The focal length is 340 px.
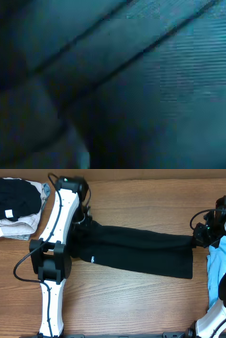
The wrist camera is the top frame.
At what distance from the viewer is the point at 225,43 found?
144 millimetres

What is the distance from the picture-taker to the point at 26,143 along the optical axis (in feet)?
0.338

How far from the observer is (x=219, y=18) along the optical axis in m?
0.141

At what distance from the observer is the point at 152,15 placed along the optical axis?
131mm

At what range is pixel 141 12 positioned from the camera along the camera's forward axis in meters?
0.130

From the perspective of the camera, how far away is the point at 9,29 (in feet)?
0.371

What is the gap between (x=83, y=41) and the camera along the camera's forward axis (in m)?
0.126

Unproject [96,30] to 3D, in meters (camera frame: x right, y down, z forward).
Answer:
(-0.006, -0.020, 0.127)

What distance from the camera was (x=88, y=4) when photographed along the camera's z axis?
12.3 cm

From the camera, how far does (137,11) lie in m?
0.129
